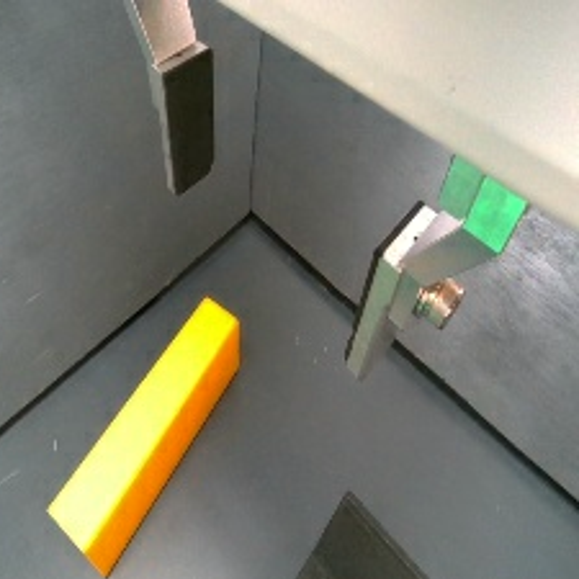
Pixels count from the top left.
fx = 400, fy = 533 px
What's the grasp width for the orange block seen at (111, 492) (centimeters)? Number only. 5
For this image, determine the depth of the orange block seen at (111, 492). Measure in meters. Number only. 0.24
